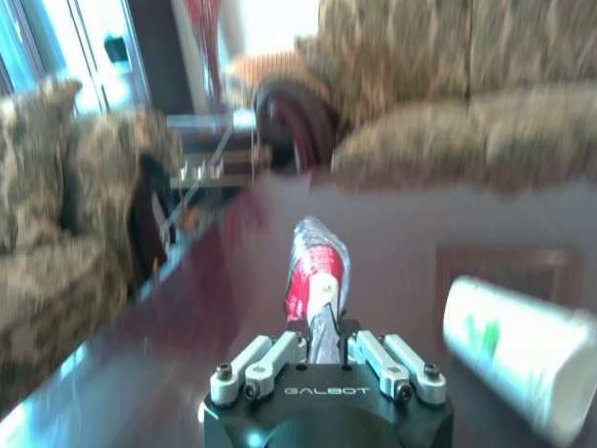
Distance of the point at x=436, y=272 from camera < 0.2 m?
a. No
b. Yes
a
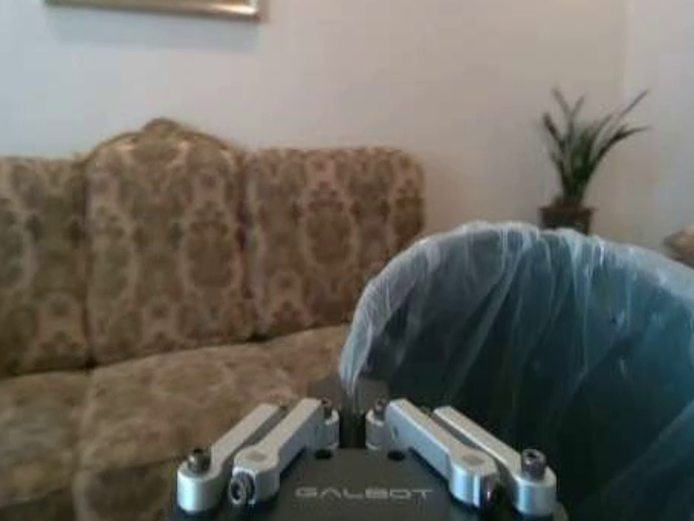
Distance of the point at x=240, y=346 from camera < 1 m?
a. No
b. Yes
a
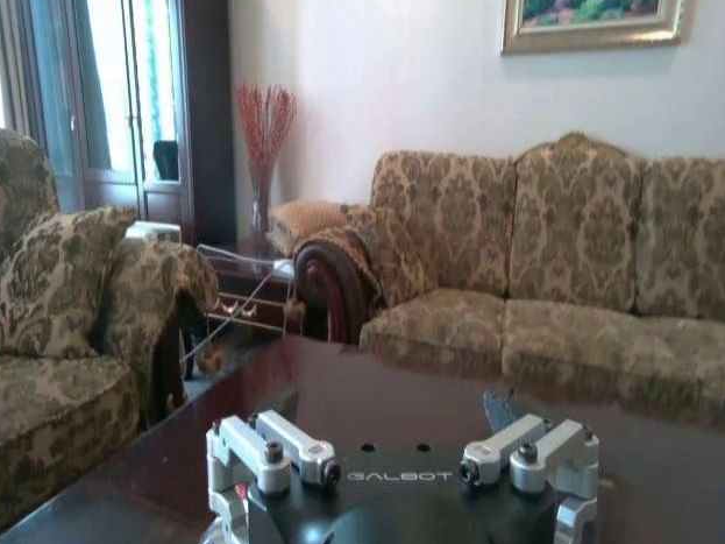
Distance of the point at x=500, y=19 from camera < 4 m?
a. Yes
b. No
a
